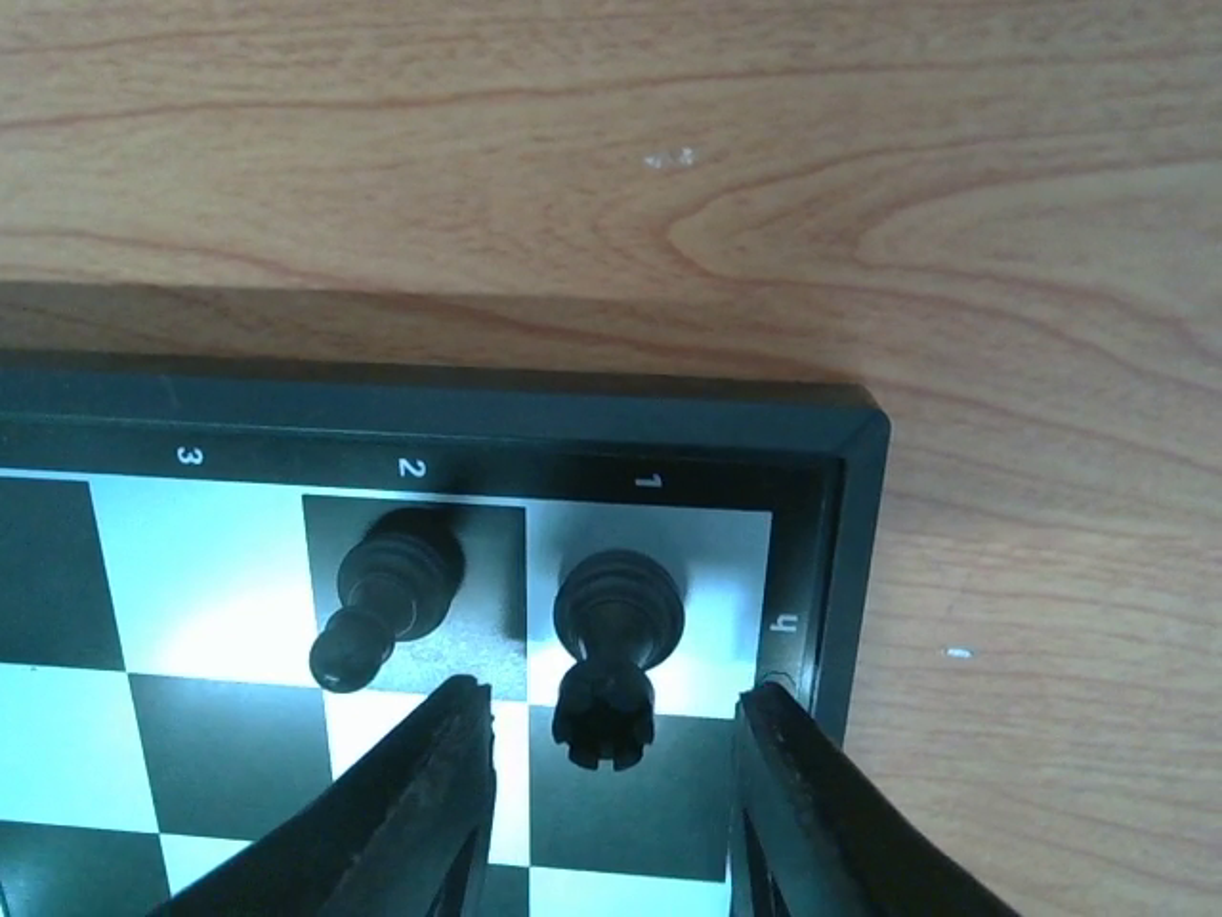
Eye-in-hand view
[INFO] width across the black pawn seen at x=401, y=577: 1.4 centimeters
